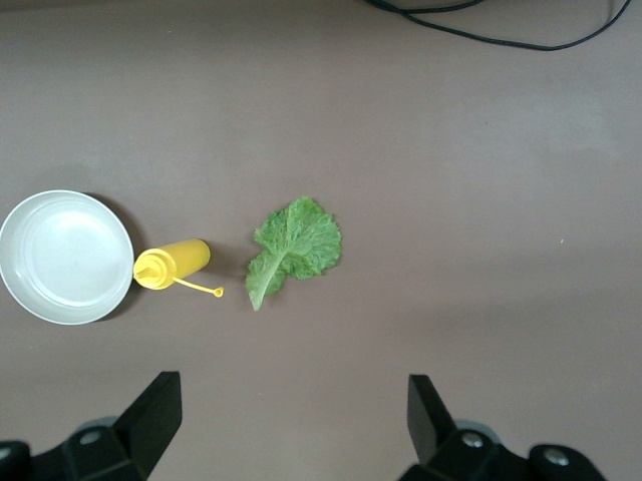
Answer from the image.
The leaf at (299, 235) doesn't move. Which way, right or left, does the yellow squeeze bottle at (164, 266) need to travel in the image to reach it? right
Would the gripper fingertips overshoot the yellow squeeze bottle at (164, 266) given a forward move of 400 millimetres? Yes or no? yes
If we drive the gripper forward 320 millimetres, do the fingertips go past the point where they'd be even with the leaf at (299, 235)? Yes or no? no
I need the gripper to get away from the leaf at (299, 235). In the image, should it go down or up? down
